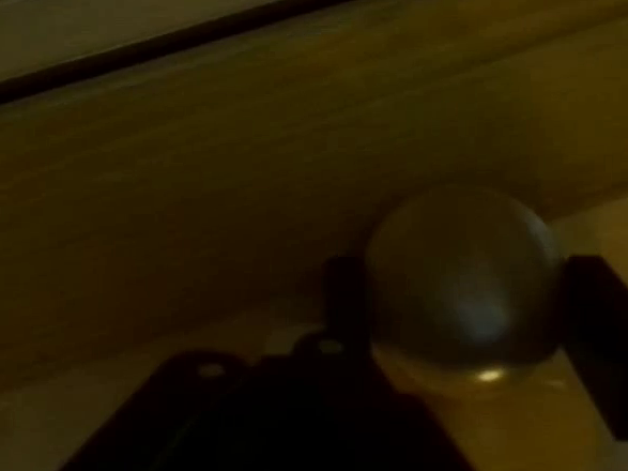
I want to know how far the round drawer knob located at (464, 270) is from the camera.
The range from the camera to the round drawer knob located at (464, 270) is 16.4 centimeters.

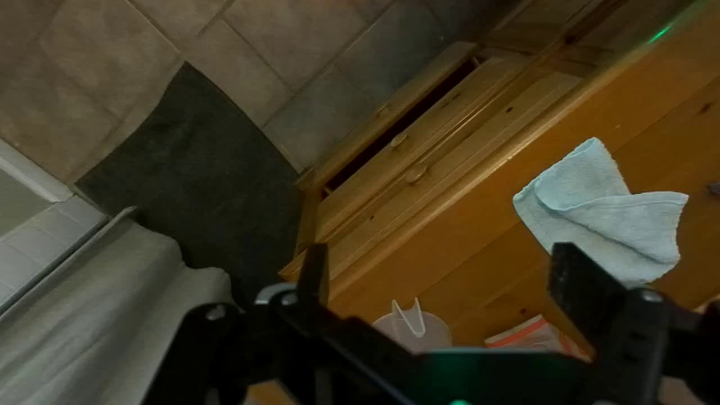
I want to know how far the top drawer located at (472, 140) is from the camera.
The range from the camera to the top drawer located at (472, 140) is 66.0 centimeters.

